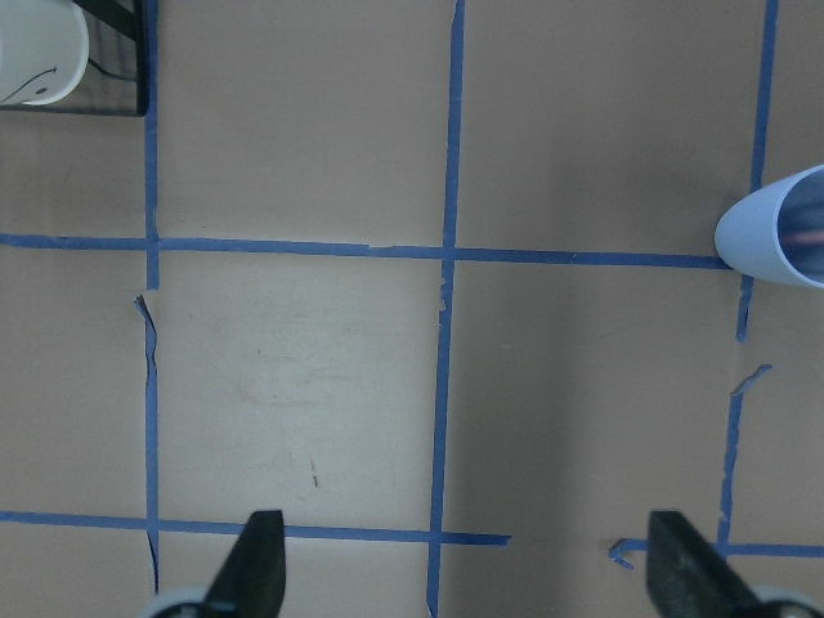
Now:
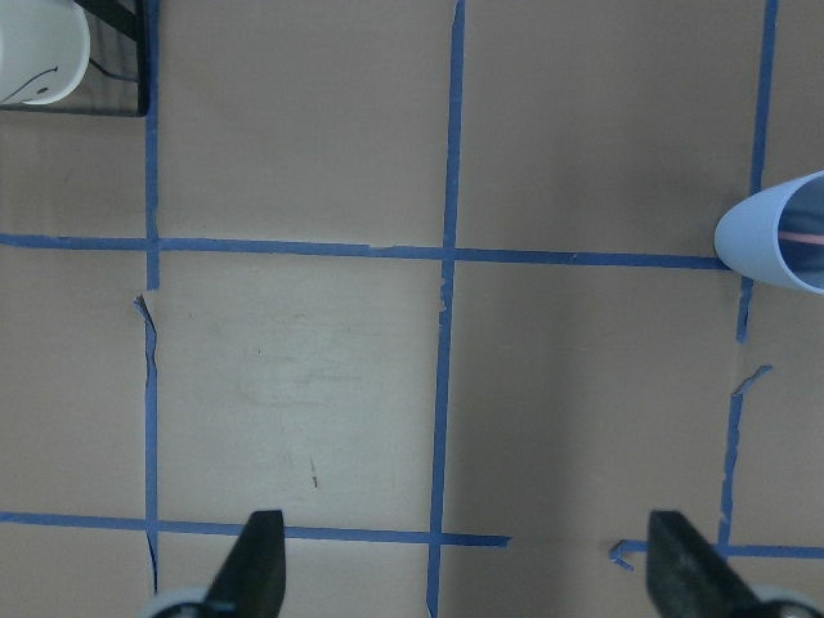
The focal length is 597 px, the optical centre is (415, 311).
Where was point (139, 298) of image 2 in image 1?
[139, 297]
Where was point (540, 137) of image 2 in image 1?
[539, 136]
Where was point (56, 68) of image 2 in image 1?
[55, 69]
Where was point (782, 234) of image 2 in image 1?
[782, 232]
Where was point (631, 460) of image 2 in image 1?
[631, 459]
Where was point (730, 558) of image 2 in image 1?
[730, 557]
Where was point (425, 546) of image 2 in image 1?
[425, 545]
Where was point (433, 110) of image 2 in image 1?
[432, 109]
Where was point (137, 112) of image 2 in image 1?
[136, 112]
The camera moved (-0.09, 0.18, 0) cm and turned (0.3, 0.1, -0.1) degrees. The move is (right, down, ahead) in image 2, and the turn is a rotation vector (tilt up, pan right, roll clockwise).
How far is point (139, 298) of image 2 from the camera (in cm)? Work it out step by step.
Same point in image 1: (139, 297)
Lens distortion: small
With the camera's turn undone = (139, 297) rotated by (-0.3, -0.1, 0.1) degrees = (138, 300)
Disparity in y = 300 - 298 = 2 px, too small to triangulate
Depth ≈ 49.1 cm
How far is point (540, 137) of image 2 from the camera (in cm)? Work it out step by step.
Same point in image 1: (539, 136)
Lens distortion: small
With the camera's turn undone = (539, 136) rotated by (-0.3, -0.1, 0.1) degrees = (538, 140)
Disparity in y = 140 - 137 = 3 px, too small to triangulate
Depth ≈ 47.4 cm
